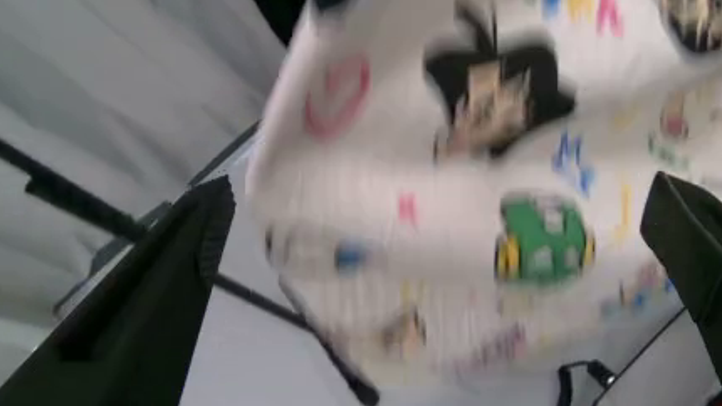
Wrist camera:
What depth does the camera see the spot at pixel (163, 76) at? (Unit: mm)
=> 1487 millimeters.
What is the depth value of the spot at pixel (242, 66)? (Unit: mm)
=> 1538 millimeters.
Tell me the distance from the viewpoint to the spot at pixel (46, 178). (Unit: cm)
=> 70.4 centimeters.
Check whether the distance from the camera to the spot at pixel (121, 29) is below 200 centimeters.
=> Yes.
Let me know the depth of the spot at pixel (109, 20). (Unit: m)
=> 1.335 meters.
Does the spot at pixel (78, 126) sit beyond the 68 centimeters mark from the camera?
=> Yes.
